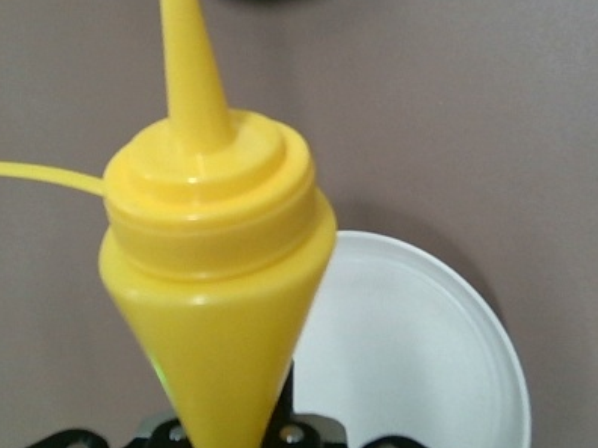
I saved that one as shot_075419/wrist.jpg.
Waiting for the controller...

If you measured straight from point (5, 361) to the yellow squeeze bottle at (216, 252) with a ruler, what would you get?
About 20 inches.

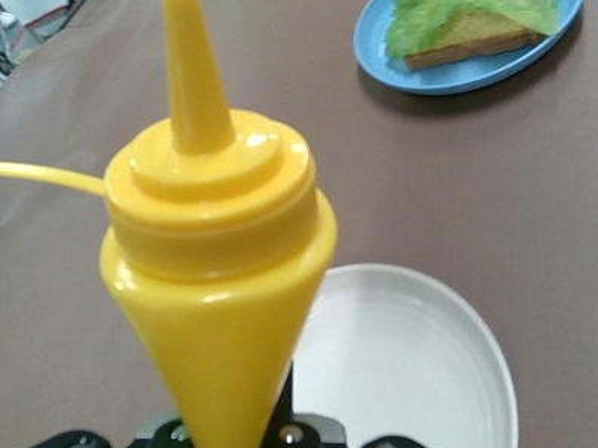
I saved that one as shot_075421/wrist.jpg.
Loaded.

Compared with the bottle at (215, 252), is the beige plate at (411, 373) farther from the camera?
Yes.

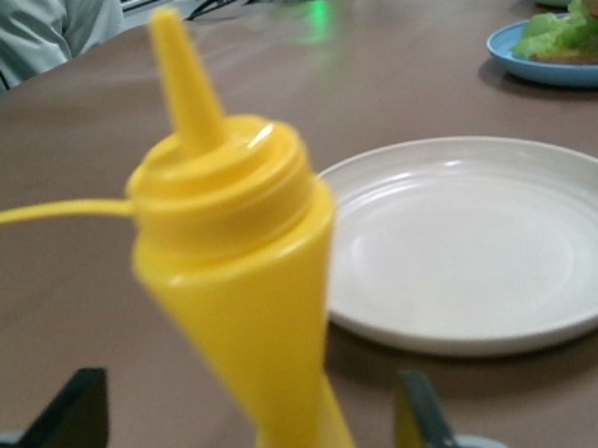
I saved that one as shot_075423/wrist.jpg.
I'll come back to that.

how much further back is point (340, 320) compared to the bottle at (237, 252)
About 5 inches.

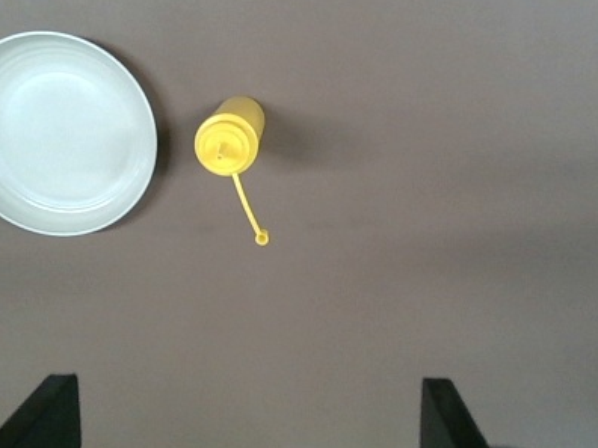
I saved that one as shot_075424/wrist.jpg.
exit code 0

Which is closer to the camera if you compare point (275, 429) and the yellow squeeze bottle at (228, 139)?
The yellow squeeze bottle at (228, 139).

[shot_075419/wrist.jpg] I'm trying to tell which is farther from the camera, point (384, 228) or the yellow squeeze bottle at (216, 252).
Point (384, 228).

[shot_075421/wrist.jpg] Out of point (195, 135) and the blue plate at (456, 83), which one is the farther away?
The blue plate at (456, 83).

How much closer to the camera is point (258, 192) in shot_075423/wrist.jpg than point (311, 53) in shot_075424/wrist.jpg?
17 inches.

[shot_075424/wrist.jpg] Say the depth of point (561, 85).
About 22 inches.

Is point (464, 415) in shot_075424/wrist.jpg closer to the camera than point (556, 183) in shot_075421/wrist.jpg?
Yes.

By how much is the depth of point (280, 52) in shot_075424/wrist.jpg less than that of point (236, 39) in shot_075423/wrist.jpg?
14 inches.

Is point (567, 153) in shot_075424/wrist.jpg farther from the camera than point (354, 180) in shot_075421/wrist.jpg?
Yes.

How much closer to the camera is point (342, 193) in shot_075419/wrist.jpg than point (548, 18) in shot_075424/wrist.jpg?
6 inches.

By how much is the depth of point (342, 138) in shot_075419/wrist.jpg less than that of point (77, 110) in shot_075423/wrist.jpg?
12 inches.

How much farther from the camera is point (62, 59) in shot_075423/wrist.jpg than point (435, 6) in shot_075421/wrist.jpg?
21 inches.

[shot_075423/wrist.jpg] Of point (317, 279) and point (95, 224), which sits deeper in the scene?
Point (95, 224).

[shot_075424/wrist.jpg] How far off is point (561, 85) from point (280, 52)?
About 11 inches.

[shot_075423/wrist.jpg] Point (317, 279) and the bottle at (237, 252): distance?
About 1 inch.

